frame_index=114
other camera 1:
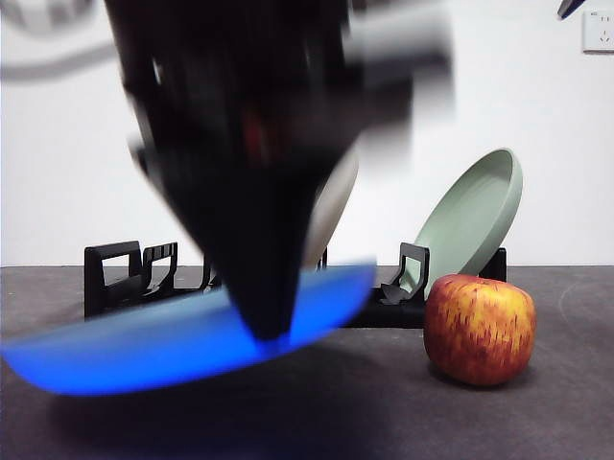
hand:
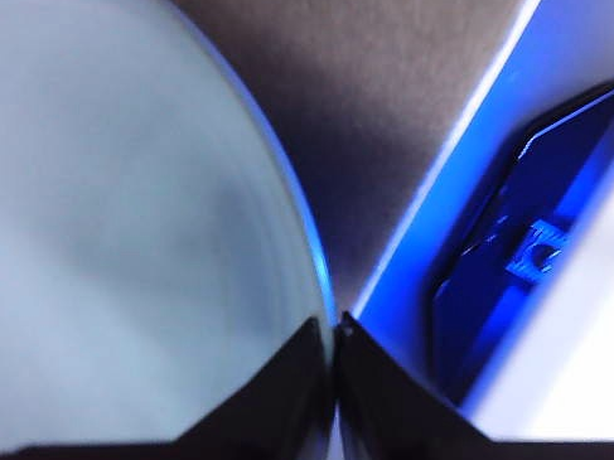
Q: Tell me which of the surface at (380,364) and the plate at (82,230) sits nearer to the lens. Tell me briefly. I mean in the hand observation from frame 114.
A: The surface at (380,364) is closer to the camera.
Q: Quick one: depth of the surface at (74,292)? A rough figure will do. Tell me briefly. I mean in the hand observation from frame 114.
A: Depth: 186 mm.
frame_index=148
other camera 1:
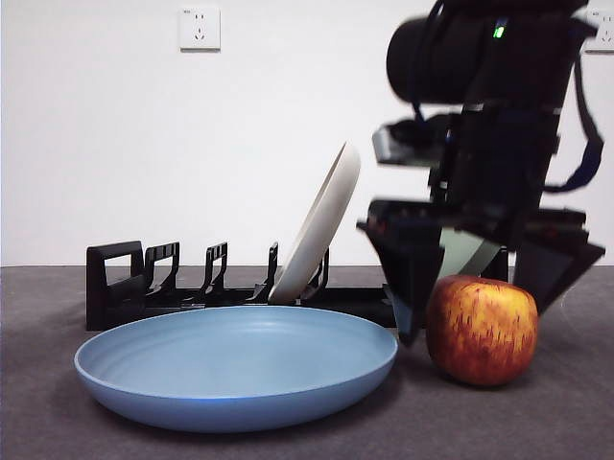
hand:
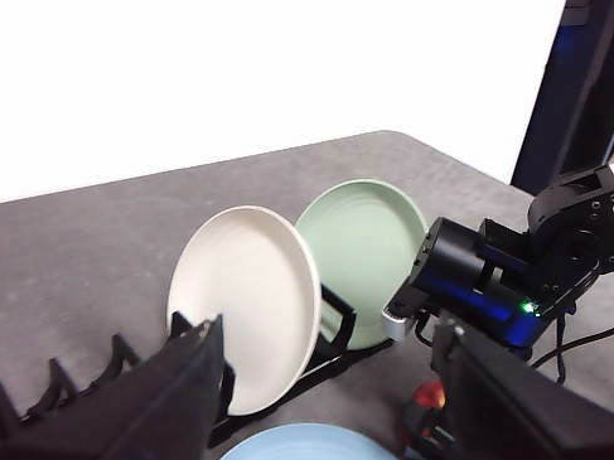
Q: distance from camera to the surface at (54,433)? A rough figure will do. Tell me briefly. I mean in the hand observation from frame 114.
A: 192 mm from the camera.
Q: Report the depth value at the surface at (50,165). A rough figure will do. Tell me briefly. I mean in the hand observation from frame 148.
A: Around 875 mm.
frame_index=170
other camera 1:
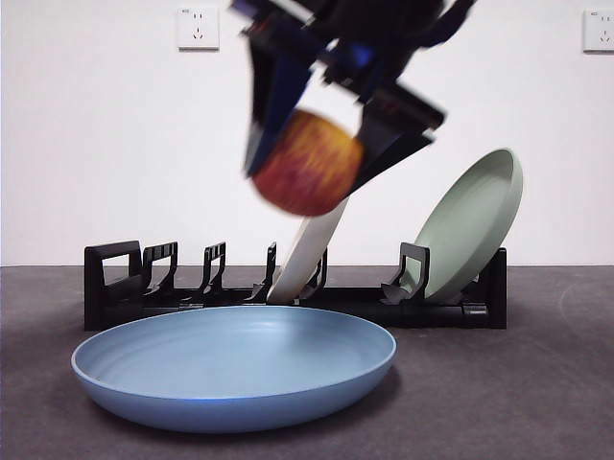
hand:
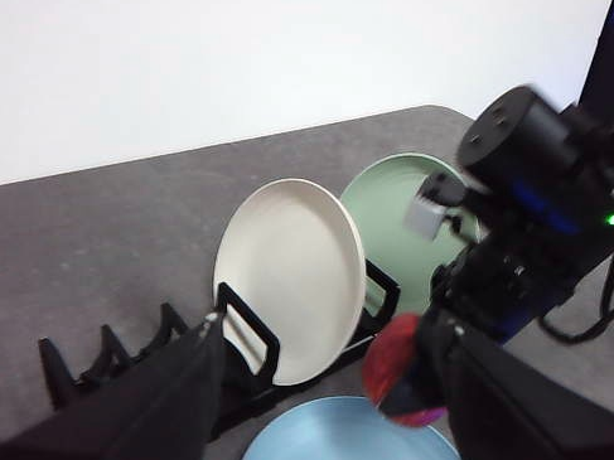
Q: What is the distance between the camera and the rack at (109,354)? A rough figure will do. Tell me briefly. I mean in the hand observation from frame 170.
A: Around 535 mm.
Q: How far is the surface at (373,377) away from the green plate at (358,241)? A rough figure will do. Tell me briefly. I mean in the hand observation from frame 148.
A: Approximately 155 mm.
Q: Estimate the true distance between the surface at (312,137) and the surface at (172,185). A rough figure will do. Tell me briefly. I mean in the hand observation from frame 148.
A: The distance is about 346 mm.
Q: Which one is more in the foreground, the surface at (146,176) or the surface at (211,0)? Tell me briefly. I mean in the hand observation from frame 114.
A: Should be the surface at (146,176).
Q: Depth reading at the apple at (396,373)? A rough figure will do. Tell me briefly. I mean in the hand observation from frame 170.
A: It's about 383 mm away.
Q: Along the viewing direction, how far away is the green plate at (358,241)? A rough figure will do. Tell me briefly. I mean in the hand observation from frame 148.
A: Maybe 675 mm.
